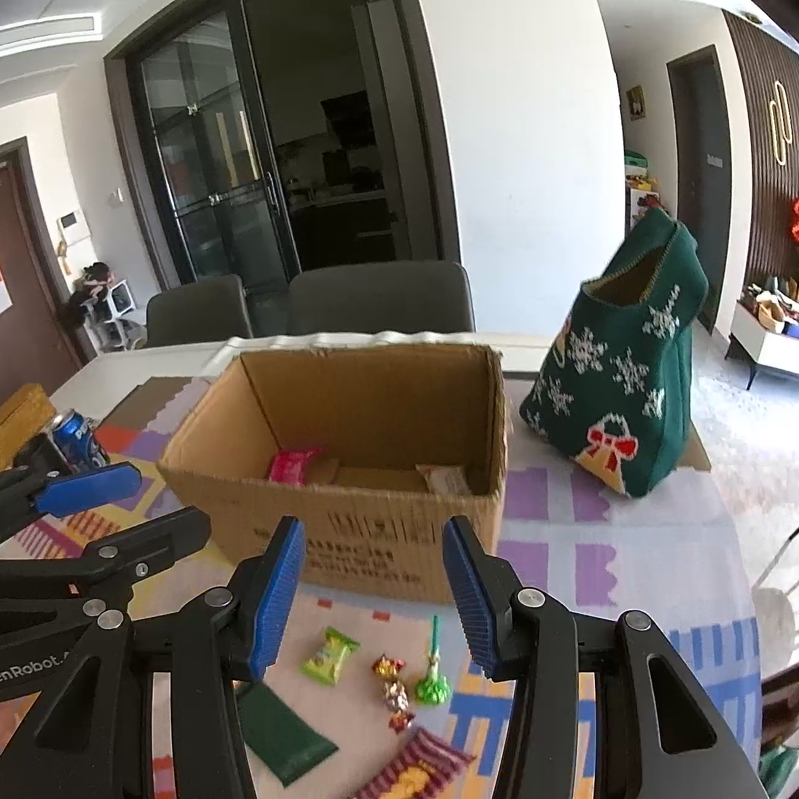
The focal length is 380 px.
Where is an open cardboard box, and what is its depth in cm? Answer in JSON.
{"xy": [369, 529], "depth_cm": 20.7}
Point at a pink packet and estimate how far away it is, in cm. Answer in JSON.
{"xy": [292, 466], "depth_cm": 36.4}
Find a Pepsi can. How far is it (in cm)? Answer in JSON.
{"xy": [77, 434], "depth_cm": 42.4}
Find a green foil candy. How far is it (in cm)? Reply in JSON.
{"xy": [433, 676], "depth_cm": 20.8}
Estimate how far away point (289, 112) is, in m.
2.62
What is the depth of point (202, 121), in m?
1.18
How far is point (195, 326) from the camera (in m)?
0.90
